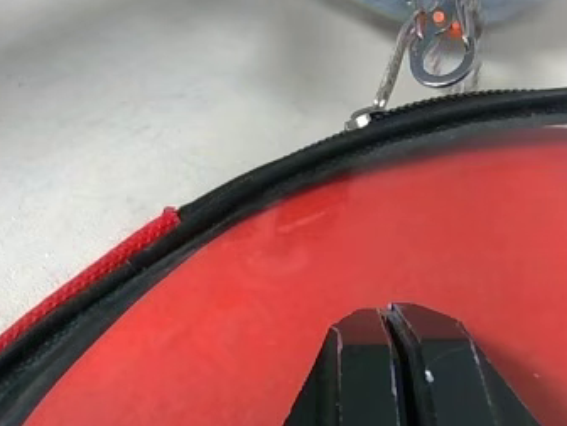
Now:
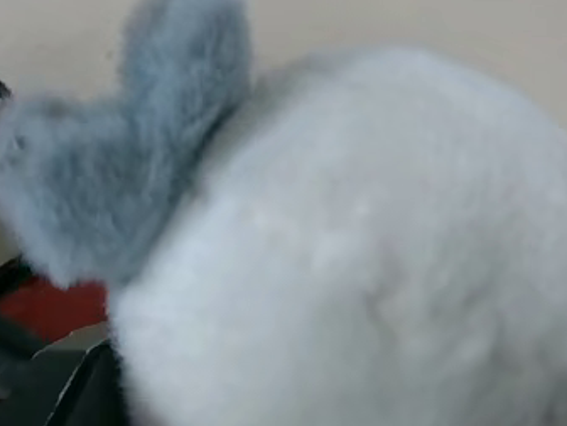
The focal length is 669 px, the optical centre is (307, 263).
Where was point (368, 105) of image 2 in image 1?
out of view
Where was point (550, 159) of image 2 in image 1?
out of view
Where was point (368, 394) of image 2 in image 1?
out of view
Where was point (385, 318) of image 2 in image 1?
out of view
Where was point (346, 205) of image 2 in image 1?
out of view
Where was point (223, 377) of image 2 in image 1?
out of view
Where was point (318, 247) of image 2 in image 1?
out of view
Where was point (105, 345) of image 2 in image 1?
on the gripper
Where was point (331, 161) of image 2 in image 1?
out of view
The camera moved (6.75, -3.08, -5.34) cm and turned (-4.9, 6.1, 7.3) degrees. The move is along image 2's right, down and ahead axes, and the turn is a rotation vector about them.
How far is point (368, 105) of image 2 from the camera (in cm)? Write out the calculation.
Same point in image 1: out of view, so can't triangulate
Estimated depth ≈ 8.1 cm
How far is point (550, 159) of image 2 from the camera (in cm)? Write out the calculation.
Same point in image 1: out of view, so can't triangulate
Estimated depth ≈ 8.7 cm
